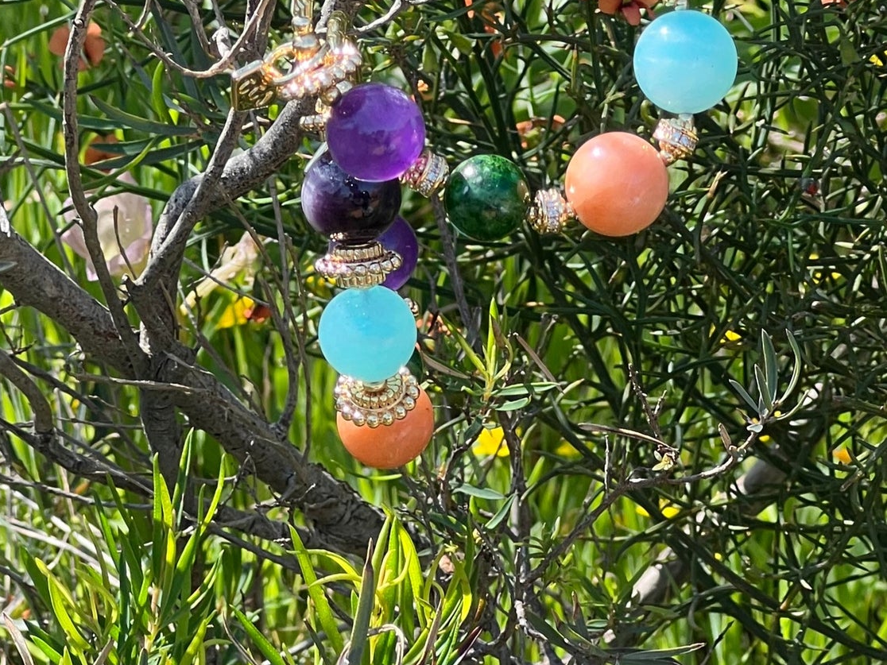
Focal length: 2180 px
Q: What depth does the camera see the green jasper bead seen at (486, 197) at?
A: 27.9 centimeters.
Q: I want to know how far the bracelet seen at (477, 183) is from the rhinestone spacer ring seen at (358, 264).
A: 2.2 centimeters.
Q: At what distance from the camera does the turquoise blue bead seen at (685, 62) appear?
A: 26.7 centimeters.
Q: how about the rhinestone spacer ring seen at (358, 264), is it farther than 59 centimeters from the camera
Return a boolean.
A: False
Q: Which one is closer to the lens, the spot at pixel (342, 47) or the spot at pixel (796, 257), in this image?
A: The spot at pixel (342, 47).
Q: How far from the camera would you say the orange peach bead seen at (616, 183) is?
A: 26.9 centimeters.
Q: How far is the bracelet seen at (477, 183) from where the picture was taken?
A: 28.0 centimeters.
